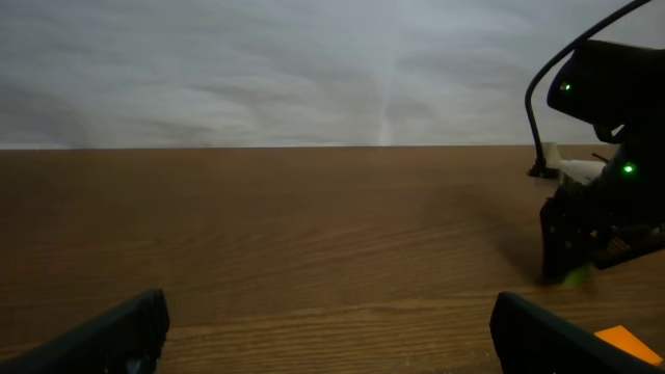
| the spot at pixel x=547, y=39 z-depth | 65.0cm |
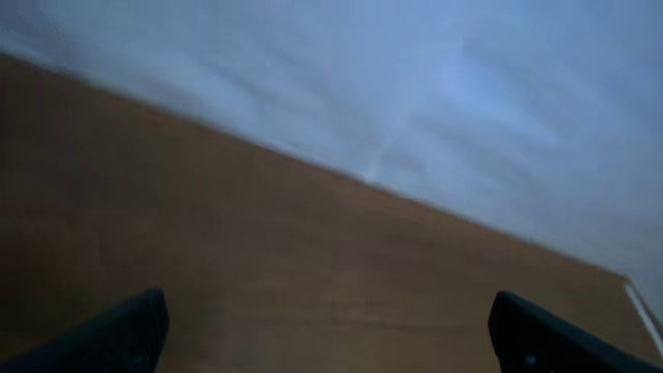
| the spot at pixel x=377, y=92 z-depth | 56.0cm |
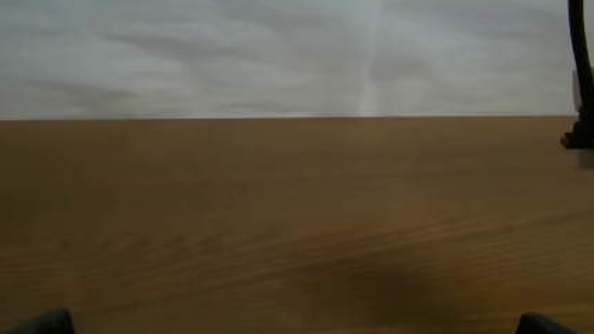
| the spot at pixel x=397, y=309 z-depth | 34.8cm |
